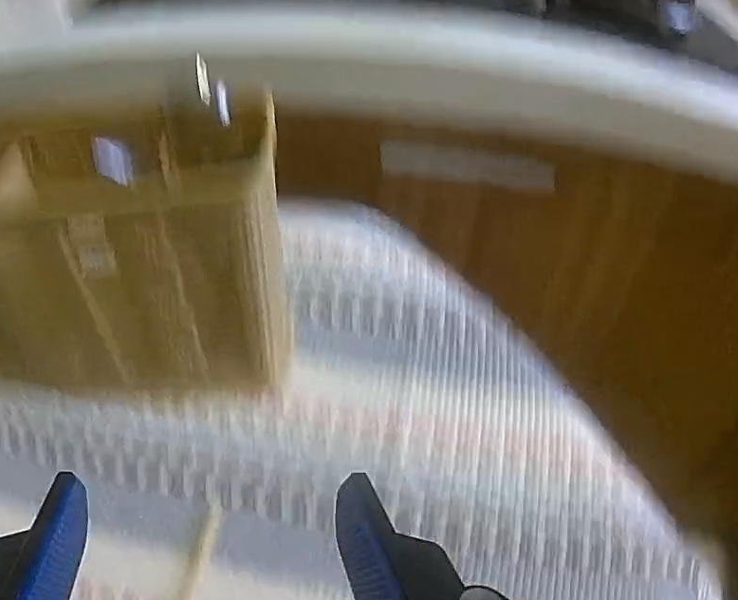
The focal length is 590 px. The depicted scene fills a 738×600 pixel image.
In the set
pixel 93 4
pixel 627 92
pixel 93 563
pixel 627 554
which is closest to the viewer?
pixel 93 563

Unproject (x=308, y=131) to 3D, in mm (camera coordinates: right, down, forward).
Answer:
(-42, -131, 440)

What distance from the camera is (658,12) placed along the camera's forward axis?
0.54 m

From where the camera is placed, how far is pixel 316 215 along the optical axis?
418 millimetres

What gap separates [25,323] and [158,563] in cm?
13.8

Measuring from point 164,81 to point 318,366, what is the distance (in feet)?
0.82

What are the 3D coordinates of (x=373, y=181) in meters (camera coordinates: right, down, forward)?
(0.006, -0.097, 0.477)

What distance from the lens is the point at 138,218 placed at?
0.686 feet

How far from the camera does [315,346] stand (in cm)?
33.8

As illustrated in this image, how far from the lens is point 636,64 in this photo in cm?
42.3

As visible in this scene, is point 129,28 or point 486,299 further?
point 486,299

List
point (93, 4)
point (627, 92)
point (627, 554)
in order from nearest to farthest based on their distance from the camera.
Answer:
point (627, 554)
point (627, 92)
point (93, 4)

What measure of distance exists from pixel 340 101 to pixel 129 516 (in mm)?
315

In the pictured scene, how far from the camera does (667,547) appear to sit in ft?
0.89

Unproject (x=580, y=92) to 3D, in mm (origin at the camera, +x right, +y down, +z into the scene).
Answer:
(162, -150, 392)

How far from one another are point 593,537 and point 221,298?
0.732ft

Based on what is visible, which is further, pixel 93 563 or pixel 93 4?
pixel 93 4

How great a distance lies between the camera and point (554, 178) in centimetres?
46.3

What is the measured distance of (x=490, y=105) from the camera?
1.340 ft

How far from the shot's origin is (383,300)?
1.192 feet

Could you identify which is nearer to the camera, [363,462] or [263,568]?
[263,568]

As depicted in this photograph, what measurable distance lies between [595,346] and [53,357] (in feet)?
1.78

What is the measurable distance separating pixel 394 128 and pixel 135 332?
0.26 metres
